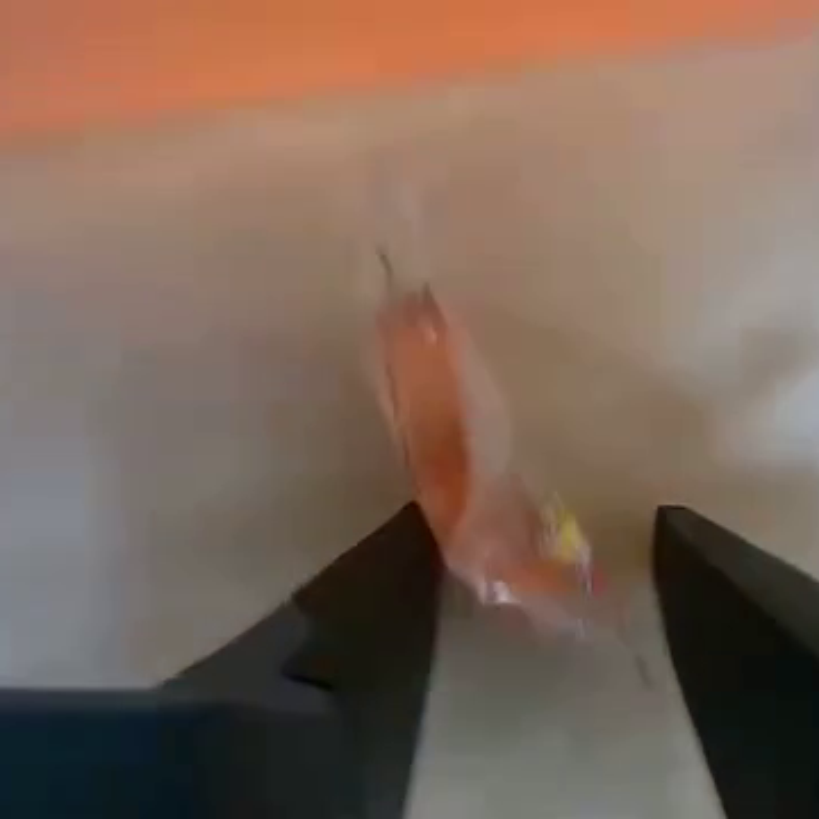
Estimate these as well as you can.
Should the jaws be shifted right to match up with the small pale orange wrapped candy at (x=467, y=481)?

No

